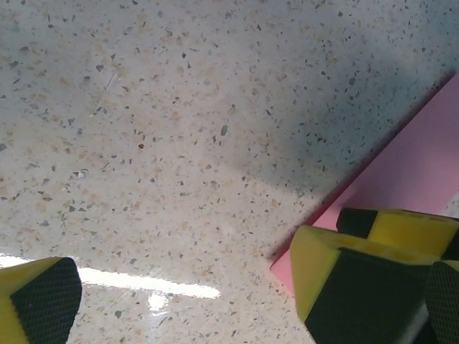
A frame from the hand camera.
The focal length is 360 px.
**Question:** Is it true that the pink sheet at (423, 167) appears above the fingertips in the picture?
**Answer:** yes

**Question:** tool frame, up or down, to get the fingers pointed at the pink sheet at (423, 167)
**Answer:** down

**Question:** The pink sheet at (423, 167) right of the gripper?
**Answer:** yes

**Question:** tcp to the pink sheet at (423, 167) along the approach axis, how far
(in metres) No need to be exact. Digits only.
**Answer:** 0.16

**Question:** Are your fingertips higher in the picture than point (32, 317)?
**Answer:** yes

